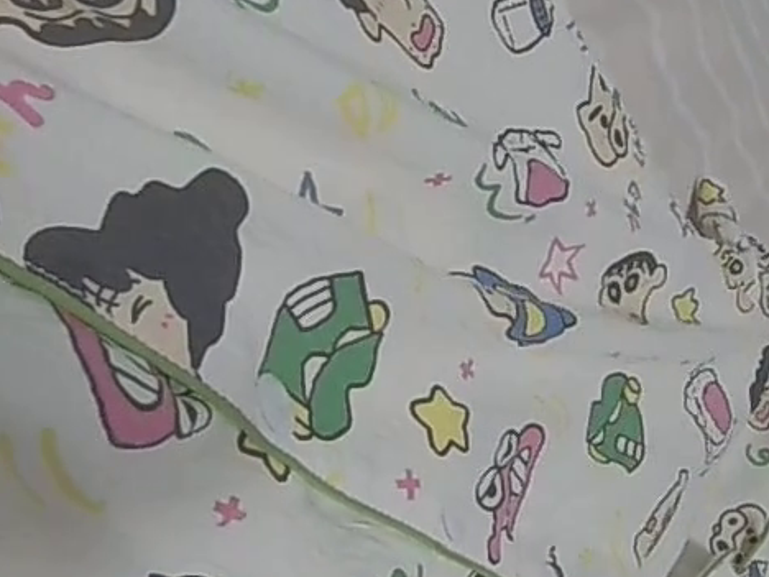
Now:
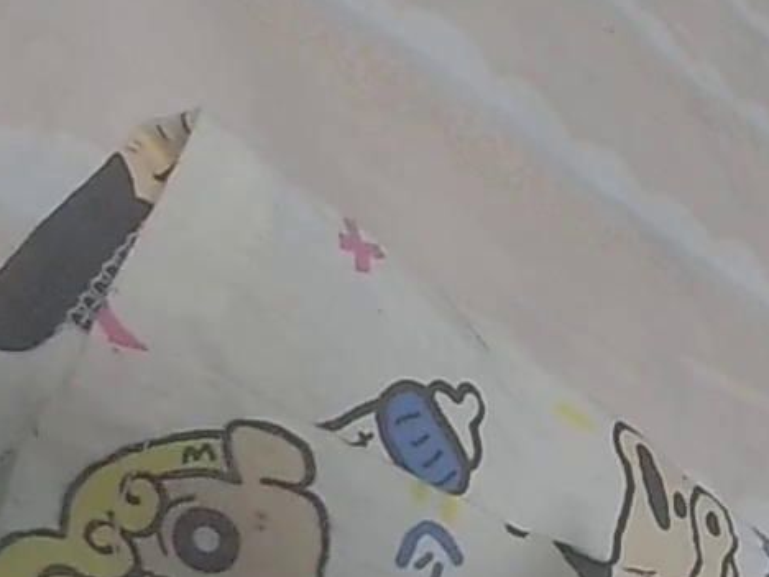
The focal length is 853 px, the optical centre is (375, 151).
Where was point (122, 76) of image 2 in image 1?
out of view
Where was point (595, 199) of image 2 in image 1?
out of view
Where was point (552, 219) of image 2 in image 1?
out of view
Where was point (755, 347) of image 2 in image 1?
out of view
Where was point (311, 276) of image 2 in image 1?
out of view
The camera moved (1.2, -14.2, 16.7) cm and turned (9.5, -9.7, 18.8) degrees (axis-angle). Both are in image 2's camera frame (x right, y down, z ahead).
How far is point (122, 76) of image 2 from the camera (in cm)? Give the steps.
Match in image 1: out of view, so can't triangulate
Depth by eye ≈ 13.1 cm
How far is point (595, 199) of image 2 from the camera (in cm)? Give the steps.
Match in image 1: out of view, so can't triangulate
Depth by eye ≈ 19.8 cm
